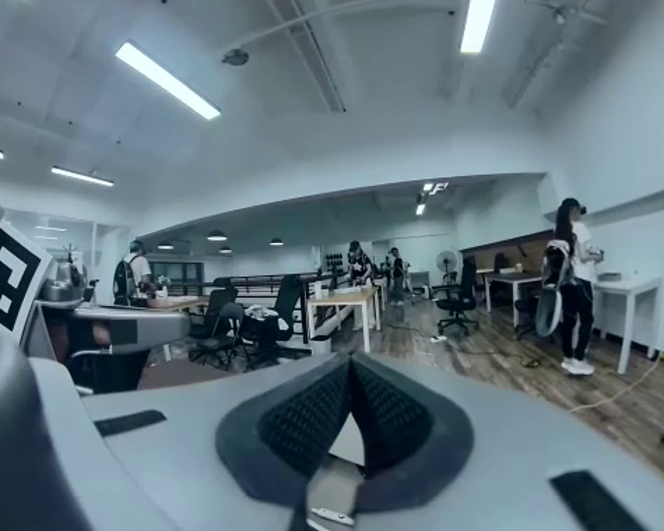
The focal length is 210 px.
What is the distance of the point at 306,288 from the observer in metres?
2.899

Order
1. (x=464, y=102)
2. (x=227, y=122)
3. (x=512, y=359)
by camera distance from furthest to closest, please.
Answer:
(x=227, y=122) > (x=464, y=102) > (x=512, y=359)

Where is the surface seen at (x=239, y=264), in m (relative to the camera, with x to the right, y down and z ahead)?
(-2.445, -0.002, 5.418)

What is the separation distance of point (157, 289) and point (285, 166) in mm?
3094

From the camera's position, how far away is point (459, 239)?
477.2cm

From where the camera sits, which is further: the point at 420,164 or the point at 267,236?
the point at 267,236

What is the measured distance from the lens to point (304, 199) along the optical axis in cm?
286.0

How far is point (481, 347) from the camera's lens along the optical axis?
2.116 meters

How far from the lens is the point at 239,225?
204.70 inches

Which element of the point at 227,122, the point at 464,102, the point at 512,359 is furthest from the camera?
the point at 227,122

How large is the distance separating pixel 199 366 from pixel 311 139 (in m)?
2.944

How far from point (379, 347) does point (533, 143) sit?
11.145 ft

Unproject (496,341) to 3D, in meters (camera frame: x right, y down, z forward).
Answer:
(2.052, 1.000, 2.150)

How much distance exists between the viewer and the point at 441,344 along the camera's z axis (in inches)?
96.91

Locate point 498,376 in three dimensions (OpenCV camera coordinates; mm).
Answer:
(1475, 1039, 1471)

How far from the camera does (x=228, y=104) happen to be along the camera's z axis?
8.001ft

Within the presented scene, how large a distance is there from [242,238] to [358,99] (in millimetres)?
4232

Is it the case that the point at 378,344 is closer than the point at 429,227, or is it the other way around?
the point at 378,344

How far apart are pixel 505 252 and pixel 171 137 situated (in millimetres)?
6837

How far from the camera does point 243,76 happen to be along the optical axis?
1974 mm

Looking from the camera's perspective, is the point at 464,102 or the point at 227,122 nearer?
the point at 464,102

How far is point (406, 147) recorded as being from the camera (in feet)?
7.590

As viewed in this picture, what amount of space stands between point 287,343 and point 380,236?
11.654ft
